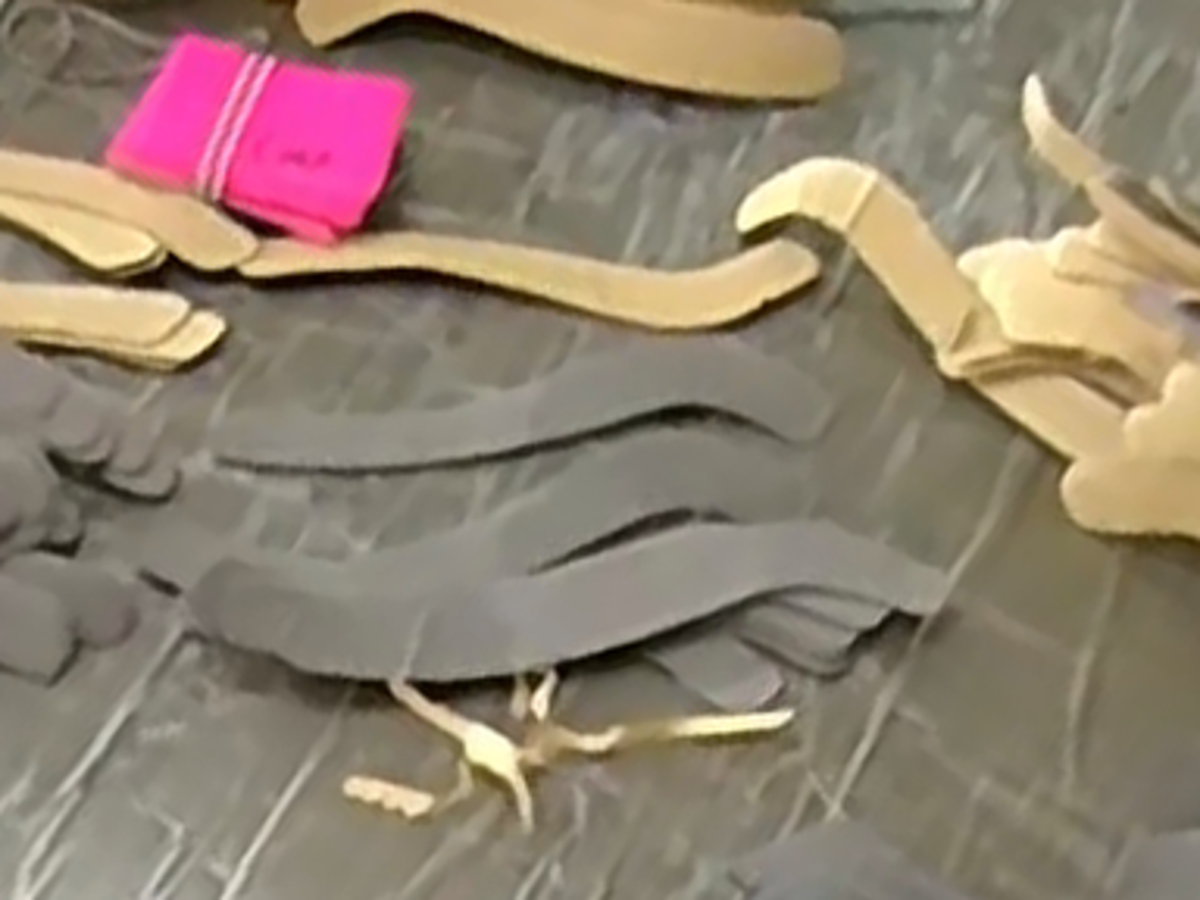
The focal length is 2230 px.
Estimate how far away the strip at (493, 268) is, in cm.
58.0
